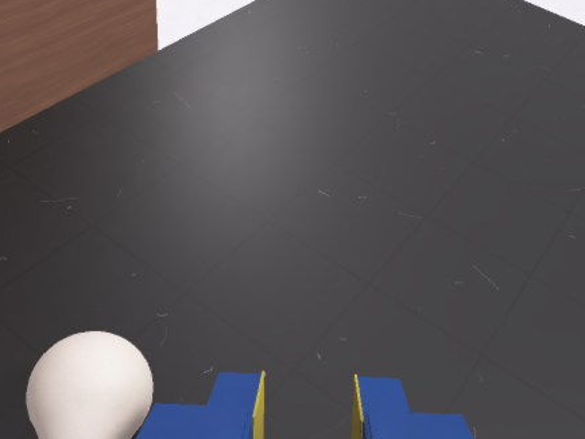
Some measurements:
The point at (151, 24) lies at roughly 708mm from the camera.
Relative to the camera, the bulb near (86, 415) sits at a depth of 171mm.
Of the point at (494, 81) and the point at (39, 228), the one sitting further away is the point at (494, 81).
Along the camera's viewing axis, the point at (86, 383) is 173mm out.
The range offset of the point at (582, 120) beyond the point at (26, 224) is 97mm.
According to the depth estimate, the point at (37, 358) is 214mm from the camera.
